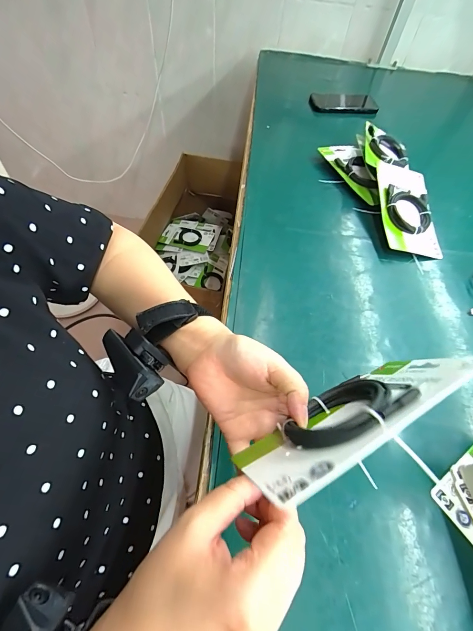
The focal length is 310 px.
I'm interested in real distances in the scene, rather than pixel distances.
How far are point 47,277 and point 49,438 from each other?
129mm

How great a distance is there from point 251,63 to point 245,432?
1.222 metres

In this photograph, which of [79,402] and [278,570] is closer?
[278,570]

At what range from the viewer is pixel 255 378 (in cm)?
25.2

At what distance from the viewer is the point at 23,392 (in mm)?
203

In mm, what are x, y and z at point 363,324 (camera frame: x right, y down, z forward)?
(172, 13, 421)

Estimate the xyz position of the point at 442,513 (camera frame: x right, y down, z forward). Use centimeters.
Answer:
(20.2, 19.4, 30.5)

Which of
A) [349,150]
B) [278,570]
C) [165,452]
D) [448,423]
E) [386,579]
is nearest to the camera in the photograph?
[278,570]

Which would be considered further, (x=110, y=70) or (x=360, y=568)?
(x=110, y=70)

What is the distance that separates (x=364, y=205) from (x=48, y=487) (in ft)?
1.922

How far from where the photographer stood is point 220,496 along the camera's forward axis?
0.194 meters

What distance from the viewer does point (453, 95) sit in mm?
1029

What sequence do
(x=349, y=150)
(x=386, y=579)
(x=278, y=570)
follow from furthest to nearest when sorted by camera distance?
(x=349, y=150) → (x=386, y=579) → (x=278, y=570)

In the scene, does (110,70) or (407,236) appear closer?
(407,236)

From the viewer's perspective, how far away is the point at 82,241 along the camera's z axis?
29.2 cm

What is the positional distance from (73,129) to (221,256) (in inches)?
36.16

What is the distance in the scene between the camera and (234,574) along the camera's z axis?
15.9cm

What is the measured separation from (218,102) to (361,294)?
102.3 centimetres

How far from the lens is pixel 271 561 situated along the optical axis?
16.3cm

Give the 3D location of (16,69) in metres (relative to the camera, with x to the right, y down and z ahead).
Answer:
(-0.871, -0.975, 1.233)

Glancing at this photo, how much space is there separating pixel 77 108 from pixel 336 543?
1638 millimetres

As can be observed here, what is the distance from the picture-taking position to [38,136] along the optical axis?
137.6 cm

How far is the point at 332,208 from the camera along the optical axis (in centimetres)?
55.5
